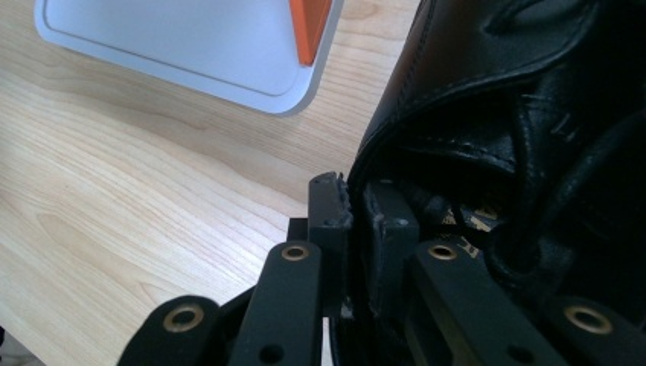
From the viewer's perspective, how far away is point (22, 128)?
287 millimetres

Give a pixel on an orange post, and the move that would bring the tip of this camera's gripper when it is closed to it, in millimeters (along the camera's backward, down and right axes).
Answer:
(310, 26), offset (-46, -81, -15)

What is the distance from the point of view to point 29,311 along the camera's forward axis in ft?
0.985

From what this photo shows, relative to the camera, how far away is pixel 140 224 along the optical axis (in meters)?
0.243

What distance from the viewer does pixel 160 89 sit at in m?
0.229

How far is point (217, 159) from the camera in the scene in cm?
21.5

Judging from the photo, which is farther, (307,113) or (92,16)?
(92,16)

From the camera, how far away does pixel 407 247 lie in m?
0.073

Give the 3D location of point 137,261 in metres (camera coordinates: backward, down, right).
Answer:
(-0.247, 0.059, -0.138)

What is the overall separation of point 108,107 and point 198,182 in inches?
3.93

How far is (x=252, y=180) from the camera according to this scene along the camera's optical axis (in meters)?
0.207

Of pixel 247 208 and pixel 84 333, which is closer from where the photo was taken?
pixel 247 208

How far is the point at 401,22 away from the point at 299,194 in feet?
0.354

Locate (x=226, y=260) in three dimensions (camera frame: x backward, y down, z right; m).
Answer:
(-0.217, 0.051, -0.063)

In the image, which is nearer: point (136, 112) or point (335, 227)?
point (335, 227)

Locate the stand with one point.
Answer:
[191,46]

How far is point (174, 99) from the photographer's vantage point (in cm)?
22.5

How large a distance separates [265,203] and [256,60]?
0.085 m

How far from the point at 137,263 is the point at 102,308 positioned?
5.9cm
